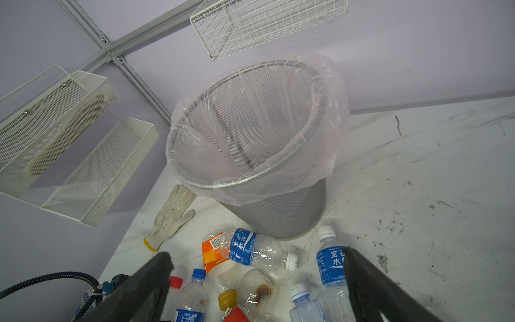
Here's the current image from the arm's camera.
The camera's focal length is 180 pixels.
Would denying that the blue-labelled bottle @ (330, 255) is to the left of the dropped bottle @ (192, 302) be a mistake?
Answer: No.
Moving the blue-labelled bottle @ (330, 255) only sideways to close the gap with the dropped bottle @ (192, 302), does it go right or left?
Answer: Left.
